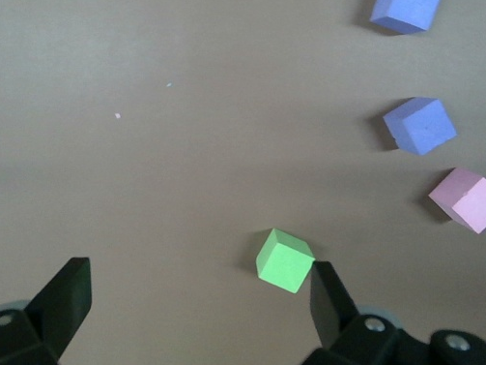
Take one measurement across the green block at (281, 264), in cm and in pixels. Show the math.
Physical size ≈ 7.7 cm
Edge pixels: (272, 284), (296, 237)
Size in pixels = √((296 - 272)² + (284 - 237)²) = 53 px
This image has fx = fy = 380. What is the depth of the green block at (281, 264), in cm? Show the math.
Distance = focal length · physical size / size in pixels = 380 · 7.7 / 53 = 55.2 cm
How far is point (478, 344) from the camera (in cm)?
9.6
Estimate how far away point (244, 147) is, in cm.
57.0
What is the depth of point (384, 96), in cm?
56.2
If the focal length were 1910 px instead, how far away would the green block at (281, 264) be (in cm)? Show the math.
Distance = focal length · physical size / size in pixels = 1910 · 7.7 / 53 = 277.5 cm
